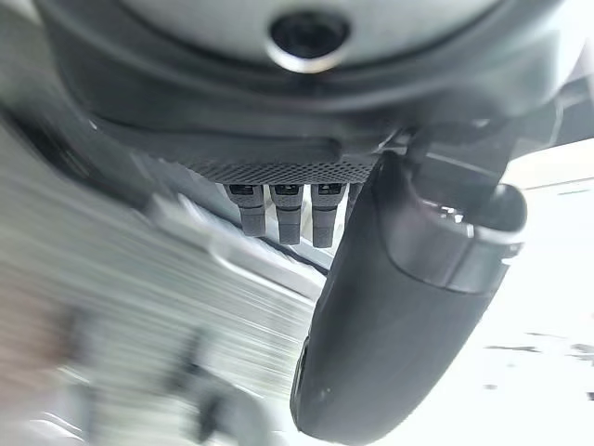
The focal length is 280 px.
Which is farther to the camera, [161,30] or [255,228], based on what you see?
[255,228]

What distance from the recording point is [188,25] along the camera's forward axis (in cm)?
4.2

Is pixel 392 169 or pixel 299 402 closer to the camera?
pixel 392 169

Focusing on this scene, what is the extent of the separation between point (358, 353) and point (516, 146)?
0.203 ft

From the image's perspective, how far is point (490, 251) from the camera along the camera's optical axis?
0.06 metres

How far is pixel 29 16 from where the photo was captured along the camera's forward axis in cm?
19.0

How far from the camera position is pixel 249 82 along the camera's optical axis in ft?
0.16

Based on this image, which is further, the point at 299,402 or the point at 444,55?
the point at 299,402

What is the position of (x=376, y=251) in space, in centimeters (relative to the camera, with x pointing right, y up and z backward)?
(1.6, -0.4, -6.7)

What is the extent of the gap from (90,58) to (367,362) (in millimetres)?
89

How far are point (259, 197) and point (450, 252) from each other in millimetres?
105

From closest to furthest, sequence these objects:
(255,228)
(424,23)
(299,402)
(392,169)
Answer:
(424,23), (392,169), (299,402), (255,228)

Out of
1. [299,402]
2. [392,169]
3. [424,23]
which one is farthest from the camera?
[299,402]

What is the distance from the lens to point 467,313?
66 millimetres

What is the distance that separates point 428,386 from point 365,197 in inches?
2.20

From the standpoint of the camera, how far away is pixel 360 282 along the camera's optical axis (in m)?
0.07

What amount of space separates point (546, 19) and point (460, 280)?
46 mm

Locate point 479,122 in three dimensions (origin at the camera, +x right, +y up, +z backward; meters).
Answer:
(0.032, 0.021, -0.054)

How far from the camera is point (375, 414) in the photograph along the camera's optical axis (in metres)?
0.09

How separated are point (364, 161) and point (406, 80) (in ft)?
0.07

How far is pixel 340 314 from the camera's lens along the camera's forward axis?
7.6 cm

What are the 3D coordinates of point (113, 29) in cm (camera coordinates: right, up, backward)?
(-3.1, 3.2, -4.4)

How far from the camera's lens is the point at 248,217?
0.16 m
